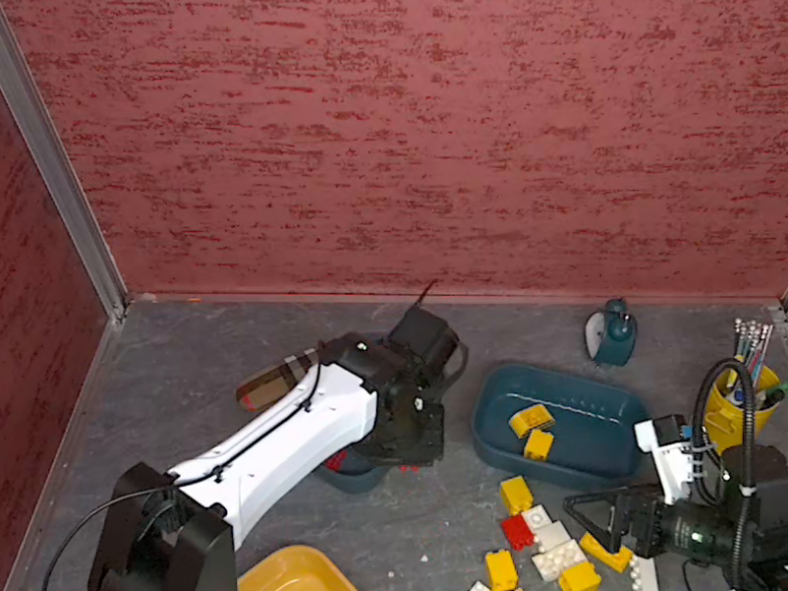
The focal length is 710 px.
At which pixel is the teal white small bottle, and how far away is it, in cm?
(610, 333), 110.3 cm
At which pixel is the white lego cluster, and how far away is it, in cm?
(557, 550), 94.1 cm
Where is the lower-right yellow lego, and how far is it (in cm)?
(581, 580), 89.9 cm
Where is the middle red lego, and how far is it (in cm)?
(516, 529), 96.4 cm
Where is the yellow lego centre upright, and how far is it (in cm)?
(501, 570), 90.7 cm
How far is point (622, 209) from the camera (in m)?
1.129
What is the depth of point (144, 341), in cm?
119.2
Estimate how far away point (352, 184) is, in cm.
110.1
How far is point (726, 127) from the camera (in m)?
1.025
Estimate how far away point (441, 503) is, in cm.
100.0
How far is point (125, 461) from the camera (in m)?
1.037
